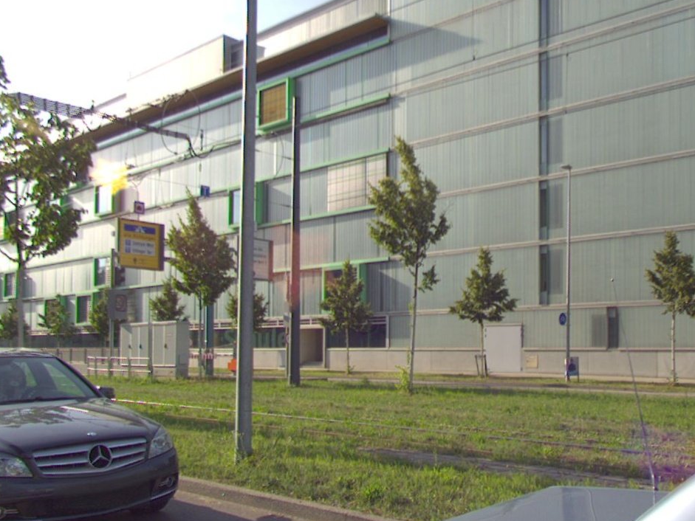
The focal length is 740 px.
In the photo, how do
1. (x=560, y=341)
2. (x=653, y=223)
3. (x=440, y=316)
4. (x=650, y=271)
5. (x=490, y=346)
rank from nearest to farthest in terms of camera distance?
(x=650, y=271), (x=653, y=223), (x=560, y=341), (x=490, y=346), (x=440, y=316)

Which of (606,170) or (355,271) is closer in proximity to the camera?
(606,170)

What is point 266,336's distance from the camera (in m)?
64.3

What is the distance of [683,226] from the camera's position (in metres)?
36.1

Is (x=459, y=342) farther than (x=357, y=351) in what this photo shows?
No

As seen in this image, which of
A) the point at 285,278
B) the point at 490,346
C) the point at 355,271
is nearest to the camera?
the point at 490,346

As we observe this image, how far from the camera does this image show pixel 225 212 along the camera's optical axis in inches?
2413

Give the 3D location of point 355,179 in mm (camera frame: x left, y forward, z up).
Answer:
(-631, 52019, 5389)

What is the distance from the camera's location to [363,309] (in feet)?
142

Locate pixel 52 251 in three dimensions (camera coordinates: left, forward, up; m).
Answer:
(4.98, 12.82, 0.13)

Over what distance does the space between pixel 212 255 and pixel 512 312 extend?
1693 cm

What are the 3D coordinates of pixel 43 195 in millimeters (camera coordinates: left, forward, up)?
(5275, 13268, 1071)

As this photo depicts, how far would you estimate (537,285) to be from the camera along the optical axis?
137 ft

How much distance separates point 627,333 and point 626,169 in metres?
8.40

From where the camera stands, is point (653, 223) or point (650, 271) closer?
point (650, 271)

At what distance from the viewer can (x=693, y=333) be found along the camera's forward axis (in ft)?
116

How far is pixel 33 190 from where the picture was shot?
13.7 m

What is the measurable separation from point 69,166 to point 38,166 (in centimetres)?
50

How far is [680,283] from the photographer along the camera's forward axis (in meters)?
30.5

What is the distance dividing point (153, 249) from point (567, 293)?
20430mm

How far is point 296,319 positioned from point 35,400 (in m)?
17.4

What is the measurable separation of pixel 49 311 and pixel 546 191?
50626 mm

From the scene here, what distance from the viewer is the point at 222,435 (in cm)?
1147
